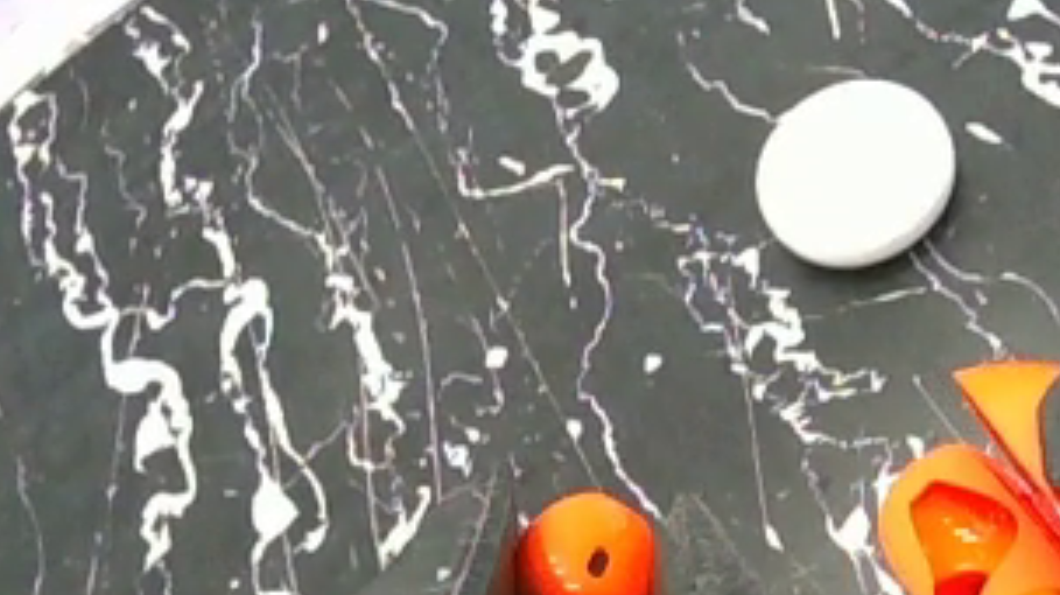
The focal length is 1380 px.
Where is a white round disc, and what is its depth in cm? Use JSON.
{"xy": [855, 169], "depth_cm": 33.8}
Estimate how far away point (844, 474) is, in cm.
32.3
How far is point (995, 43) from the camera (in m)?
0.36
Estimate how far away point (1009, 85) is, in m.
0.35
